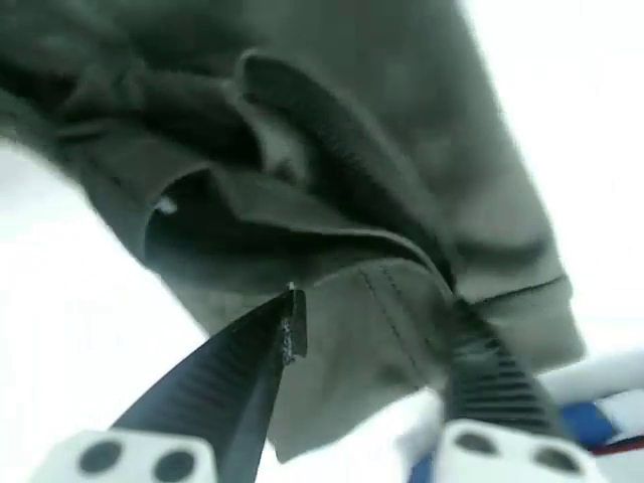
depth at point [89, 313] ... 165 mm
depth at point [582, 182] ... 151 mm
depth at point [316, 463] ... 196 mm
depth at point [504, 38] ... 133 mm
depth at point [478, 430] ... 78 mm
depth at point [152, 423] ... 81 mm
